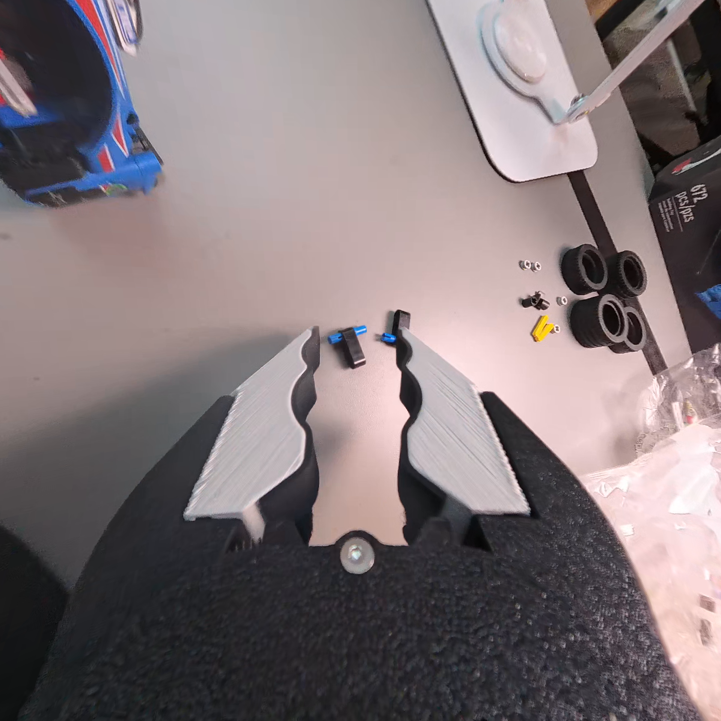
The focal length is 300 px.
estimated depth of the blue model @ column 78, row 117 ... 9.4 centimeters
3D distance between pixel column 380, row 662 and the grey table @ column 312, row 195 ... 19.8 centimeters
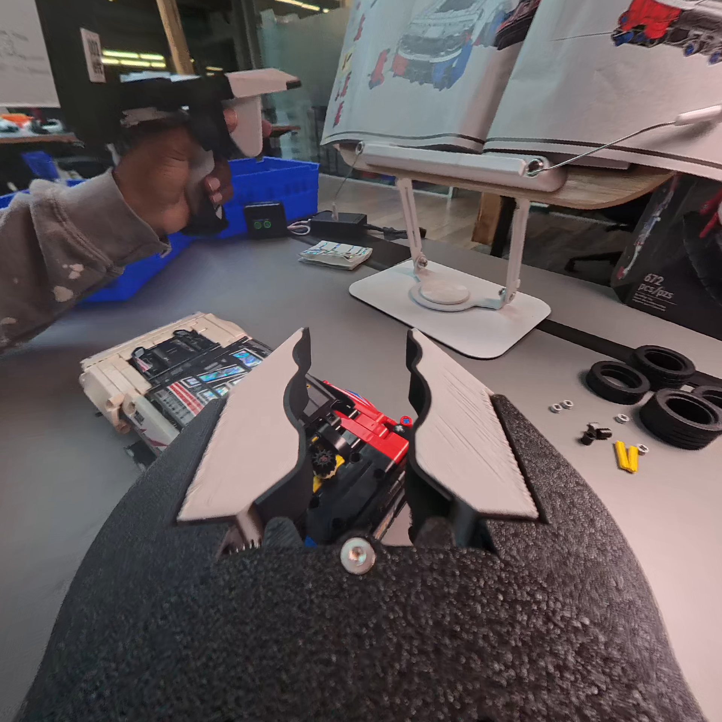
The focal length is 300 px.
estimated depth of pixel column 67, row 224 ... 26.8 centimeters
3D distance between the blue bin @ column 273, row 187 and the grey table @ column 273, row 297 ... 35.2 centimeters
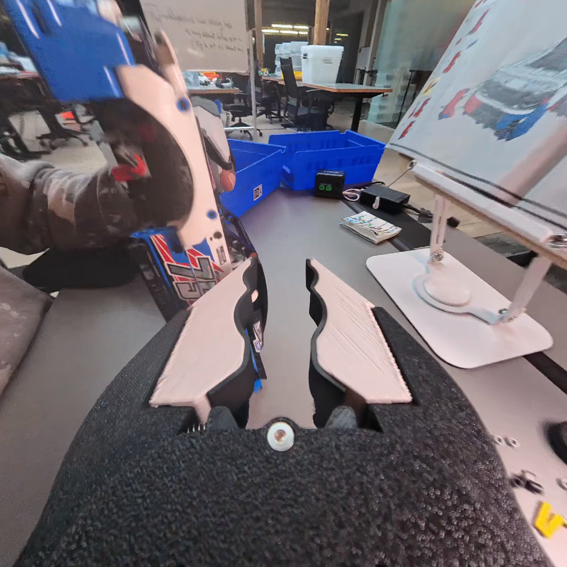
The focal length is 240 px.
estimated depth of pixel column 19, row 300 ... 31.0 centimeters
3D distance between the car @ column 184, row 196 and the sticker sheet @ column 371, row 227 ... 46.0 centimeters
